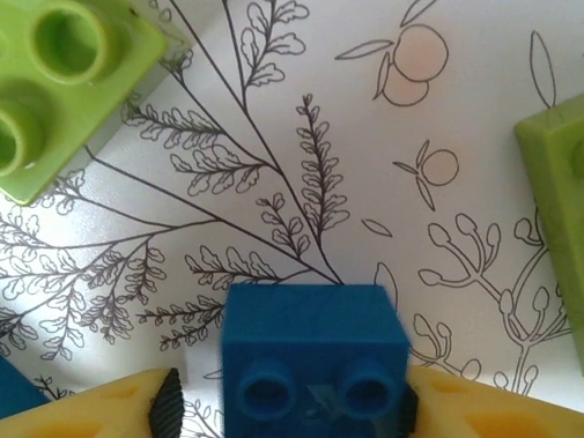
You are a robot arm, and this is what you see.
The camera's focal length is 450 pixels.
Input: How far does the camera sit from pixel (x=14, y=245)?
Output: 8.4 centimeters.
Input: How far does the camera sit from pixel (x=206, y=405)?
Output: 10.0 centimeters.
Input: How far does the camera sit from pixel (x=422, y=228)?
Output: 8.7 centimeters.
Input: How far does the camera sit from pixel (x=364, y=381)?
Output: 7.5 centimeters.
